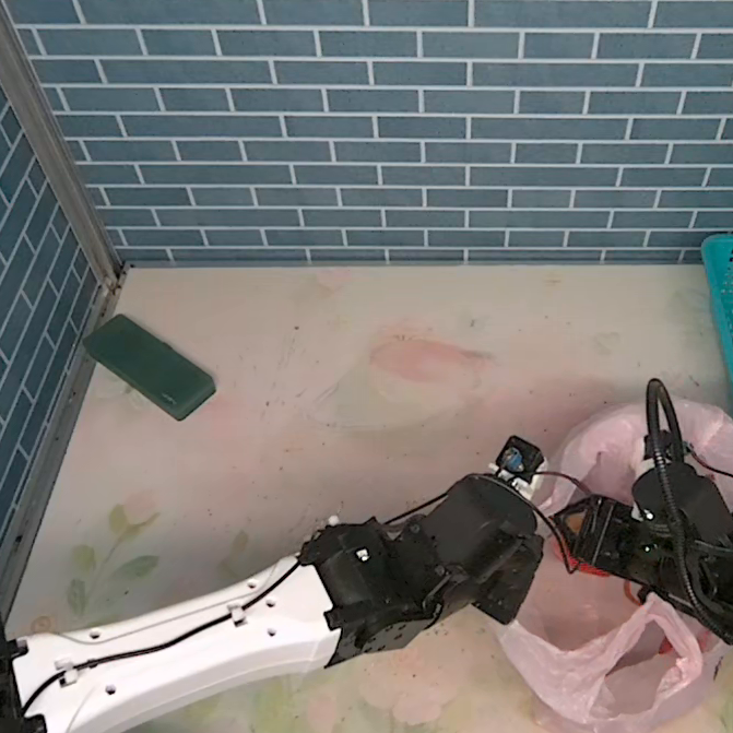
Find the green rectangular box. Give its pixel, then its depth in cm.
(143, 364), 112.1 cm
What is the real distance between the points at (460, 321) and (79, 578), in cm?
58.6
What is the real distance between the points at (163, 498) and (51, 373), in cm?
28.8
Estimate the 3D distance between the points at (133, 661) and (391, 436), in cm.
60.8
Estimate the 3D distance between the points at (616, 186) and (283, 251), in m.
0.52
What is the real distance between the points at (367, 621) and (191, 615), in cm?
11.1
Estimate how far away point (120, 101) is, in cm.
105.5
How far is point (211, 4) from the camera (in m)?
0.96
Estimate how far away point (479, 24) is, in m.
0.98
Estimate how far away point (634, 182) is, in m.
1.16
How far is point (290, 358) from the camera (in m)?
1.13
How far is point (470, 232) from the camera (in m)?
1.24
